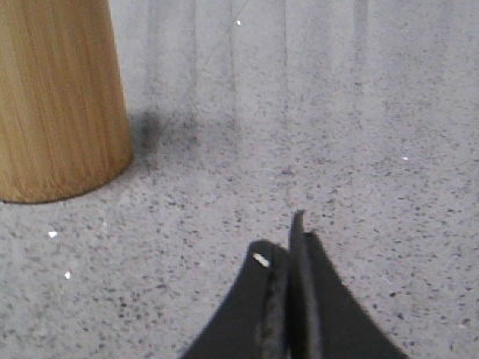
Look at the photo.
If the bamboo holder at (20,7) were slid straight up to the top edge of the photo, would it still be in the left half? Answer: yes
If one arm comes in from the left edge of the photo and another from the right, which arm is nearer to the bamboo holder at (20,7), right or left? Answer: left
